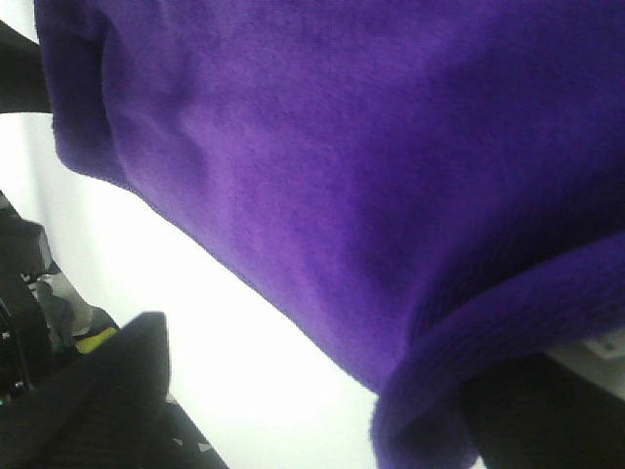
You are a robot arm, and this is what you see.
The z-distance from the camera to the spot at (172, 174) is 168 mm.
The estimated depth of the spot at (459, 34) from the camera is 83 mm.
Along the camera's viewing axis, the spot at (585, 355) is 90 mm out.
